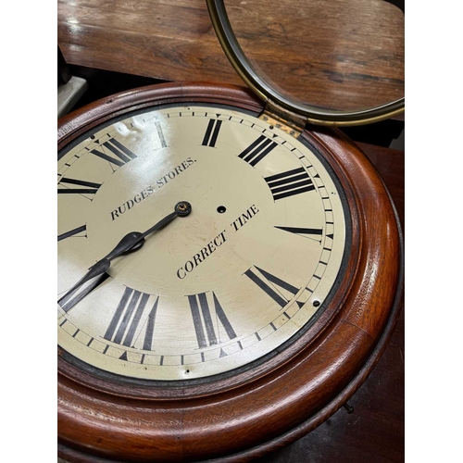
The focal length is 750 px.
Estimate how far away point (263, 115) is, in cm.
76.3
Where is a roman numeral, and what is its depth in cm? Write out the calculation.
Location: (131, 319)
Endpoints: (121, 344), (143, 293)
Size in pixels = √((143 − 121)² + (344 − 293)²) = 56 px
Physical size ≈ 4.6 cm
Distance from the camera = focal length × physical size ÷ size in pixels = 750 × 4.6 ÷ 56 = 61.6 cm
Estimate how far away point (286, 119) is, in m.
0.755
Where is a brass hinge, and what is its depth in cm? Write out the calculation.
Location: (283, 118)
Endpoints: (264, 108), (303, 130)
Size in pixels = √((303 − 264)² + (130 − 108)²) = 45 px
Physical size ≈ 4.4 cm
Distance from the camera = focal length × physical size ÷ size in pixels = 750 × 4.4 ÷ 45 = 73.3 cm
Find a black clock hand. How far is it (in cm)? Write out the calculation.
Location: (128, 246)
Endpoints: (58, 300), (189, 203)
Size in pixels = √((189 − 58)² + (300 − 203)²) = 163 px
Physical size ≈ 14.2 cm
Distance from the camera = focal length × physical size ÷ size in pixels = 750 × 14.2 ÷ 163 = 65.3 cm
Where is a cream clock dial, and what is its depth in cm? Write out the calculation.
Location: (199, 253)
Endpoints: (60, 300), (335, 181)
Size in pixels = √((335 − 60)² + (300 − 181)²) = 300 px
Physical size ≈ 26.6 cm
Distance from the camera = focal length × physical size ÷ size in pixels = 750 × 26.6 ÷ 300 = 66.5 cm
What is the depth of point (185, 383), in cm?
58.8
